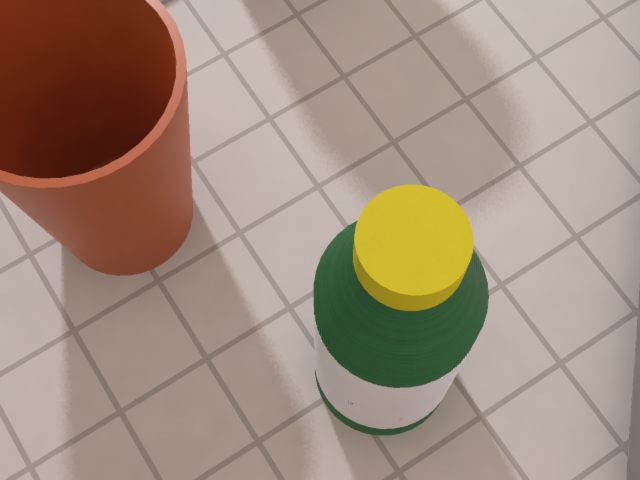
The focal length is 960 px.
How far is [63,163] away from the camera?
1.242 ft

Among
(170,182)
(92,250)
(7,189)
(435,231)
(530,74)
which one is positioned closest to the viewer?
(435,231)

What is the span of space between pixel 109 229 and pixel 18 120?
0.185 feet

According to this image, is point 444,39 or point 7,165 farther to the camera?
point 444,39

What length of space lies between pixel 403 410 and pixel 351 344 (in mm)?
58

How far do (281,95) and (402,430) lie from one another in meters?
0.152

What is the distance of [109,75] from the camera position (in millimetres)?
349

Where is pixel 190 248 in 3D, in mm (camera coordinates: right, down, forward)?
(-52, 3, 387)

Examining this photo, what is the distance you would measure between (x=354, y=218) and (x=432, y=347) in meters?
0.135

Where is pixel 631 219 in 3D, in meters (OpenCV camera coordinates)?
(0.127, -0.008, 0.392)

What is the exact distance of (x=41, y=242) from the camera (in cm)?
38.8

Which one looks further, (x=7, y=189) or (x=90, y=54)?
(x=90, y=54)

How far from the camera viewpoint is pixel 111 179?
282mm

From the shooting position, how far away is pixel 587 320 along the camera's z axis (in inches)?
14.82

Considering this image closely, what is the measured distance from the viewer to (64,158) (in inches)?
14.87

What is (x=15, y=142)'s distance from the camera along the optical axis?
0.342 meters

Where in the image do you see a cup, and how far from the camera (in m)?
[88,119], 0.370 m

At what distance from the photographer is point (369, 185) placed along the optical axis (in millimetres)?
398
